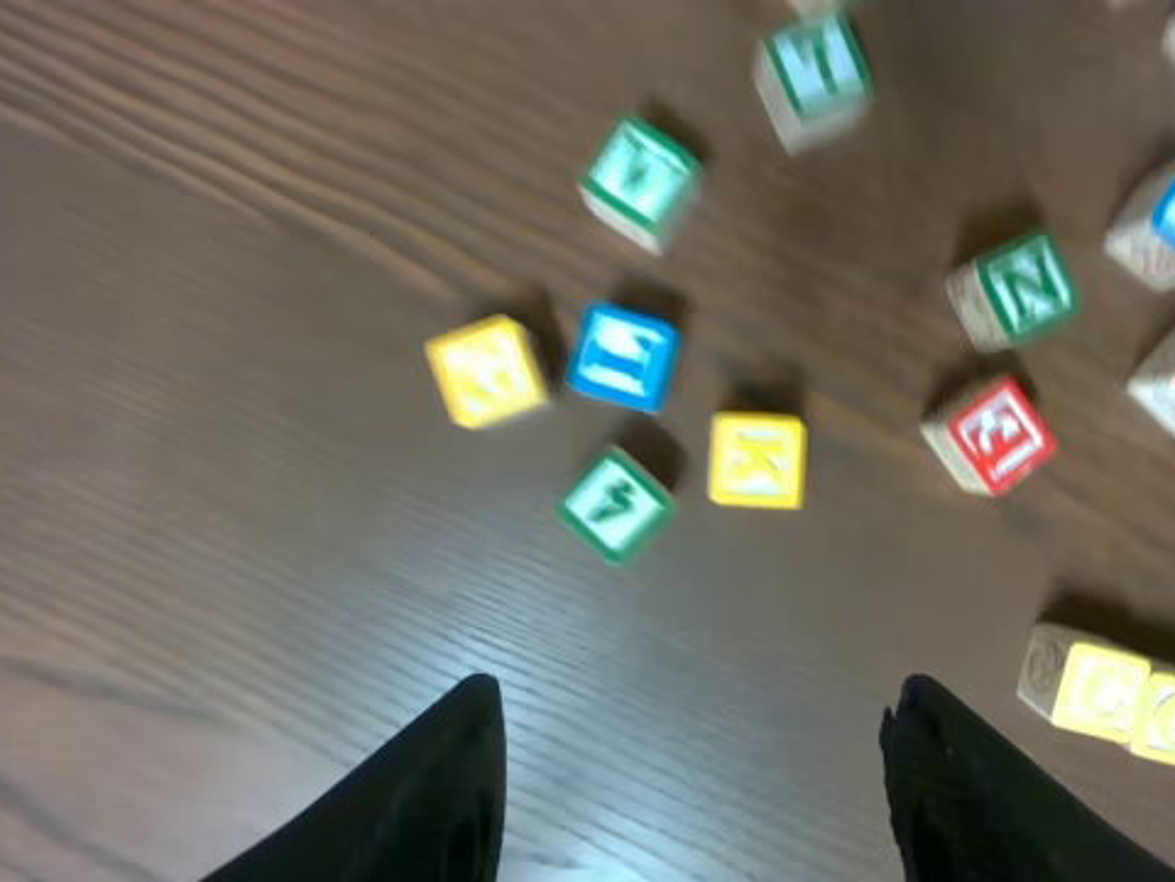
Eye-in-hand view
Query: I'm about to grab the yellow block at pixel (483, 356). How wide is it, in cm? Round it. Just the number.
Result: 3
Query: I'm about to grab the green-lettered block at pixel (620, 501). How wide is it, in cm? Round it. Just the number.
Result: 3
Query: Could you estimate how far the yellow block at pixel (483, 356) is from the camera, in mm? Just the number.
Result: 268
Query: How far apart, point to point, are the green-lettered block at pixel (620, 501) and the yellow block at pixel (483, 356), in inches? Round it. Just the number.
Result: 3
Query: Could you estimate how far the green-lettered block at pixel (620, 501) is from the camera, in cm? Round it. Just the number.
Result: 27
